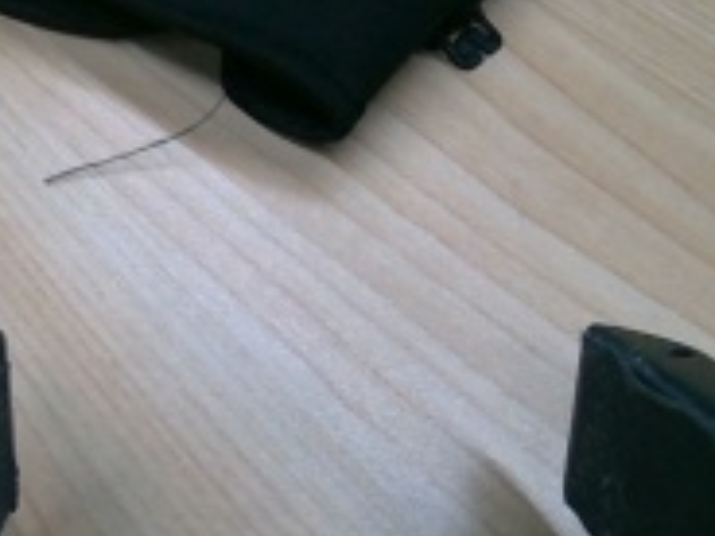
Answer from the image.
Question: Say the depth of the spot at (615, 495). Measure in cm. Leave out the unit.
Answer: 8.7

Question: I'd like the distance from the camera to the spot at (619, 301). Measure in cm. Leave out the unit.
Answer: 13.4

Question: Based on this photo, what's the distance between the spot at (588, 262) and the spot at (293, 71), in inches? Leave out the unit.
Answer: 2.1

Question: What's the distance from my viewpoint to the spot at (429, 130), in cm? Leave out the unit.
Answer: 14.8

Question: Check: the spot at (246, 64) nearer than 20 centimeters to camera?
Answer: Yes.

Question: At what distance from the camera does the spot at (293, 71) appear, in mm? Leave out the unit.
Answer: 131

